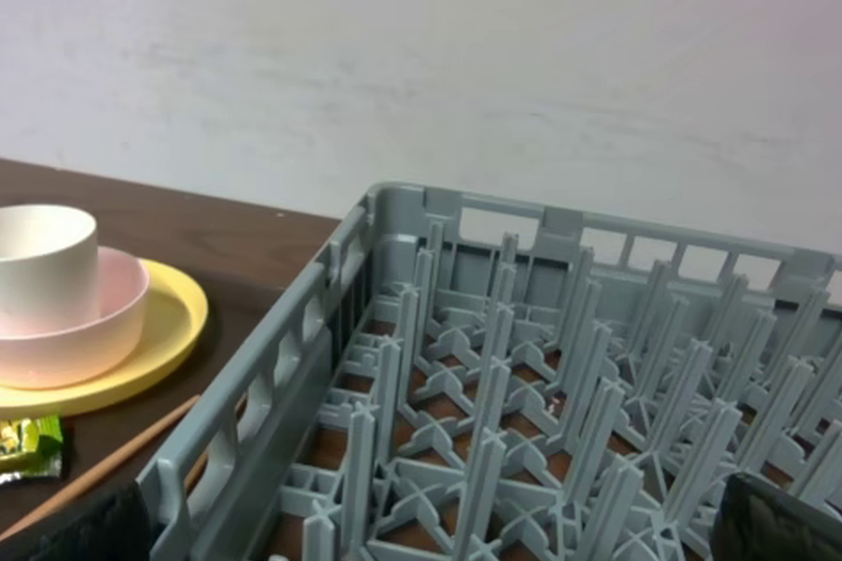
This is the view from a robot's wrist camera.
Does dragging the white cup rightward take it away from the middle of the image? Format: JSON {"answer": "no"}
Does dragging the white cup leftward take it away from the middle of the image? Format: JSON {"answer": "yes"}
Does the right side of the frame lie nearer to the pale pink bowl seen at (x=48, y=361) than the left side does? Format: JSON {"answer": "no"}
